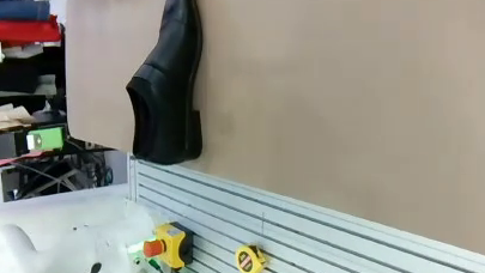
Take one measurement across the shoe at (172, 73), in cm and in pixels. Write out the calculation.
Physical size ≈ 8.6 cm
Edge pixels: (135, 73), (195, 73)
Size in pixels = 195 - 135 = 60 px
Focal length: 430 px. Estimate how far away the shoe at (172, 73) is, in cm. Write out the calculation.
Depth = focal length · physical size / size in pixels = 430 · 8.6 / 60 = 61.6 cm
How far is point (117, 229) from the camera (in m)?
1.011
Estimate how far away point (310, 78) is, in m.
0.469
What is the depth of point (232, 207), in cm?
83.6
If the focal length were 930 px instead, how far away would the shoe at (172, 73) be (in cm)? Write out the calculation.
Depth = focal length · physical size / size in pixels = 930 · 8.6 / 60 = 133.3 cm
